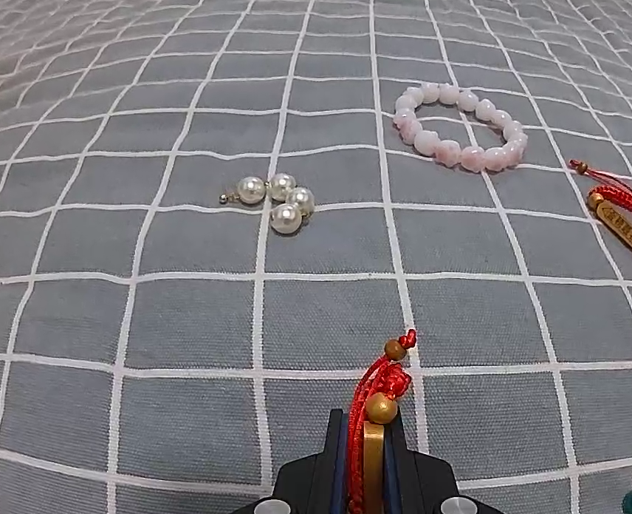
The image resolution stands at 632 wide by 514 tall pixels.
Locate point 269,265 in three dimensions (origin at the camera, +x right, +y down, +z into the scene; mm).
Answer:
(-17, 3, 165)

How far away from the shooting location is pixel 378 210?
0.181m

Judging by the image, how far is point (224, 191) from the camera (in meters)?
0.191

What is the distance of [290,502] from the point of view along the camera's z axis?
7.1cm

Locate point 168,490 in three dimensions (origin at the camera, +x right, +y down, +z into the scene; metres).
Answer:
(-0.045, 0.067, 0.117)

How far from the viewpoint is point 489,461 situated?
12.1 cm

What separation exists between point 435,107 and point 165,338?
18.4 centimetres

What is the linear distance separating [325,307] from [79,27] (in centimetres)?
37.7

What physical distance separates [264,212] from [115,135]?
0.104m

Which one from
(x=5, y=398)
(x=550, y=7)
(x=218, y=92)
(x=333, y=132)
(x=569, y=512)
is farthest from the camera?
(x=550, y=7)

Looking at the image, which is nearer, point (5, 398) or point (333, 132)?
point (5, 398)

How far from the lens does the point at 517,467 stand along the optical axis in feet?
0.390

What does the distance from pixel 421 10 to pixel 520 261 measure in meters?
0.279

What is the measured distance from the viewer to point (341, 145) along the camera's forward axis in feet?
0.690

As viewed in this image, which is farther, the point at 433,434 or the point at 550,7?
the point at 550,7

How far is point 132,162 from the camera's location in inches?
8.02

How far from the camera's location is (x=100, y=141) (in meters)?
0.216

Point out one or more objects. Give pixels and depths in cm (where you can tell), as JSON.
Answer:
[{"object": "bed", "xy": [143, 349], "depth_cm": 14.4}, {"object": "gold bar", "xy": [377, 497]}]
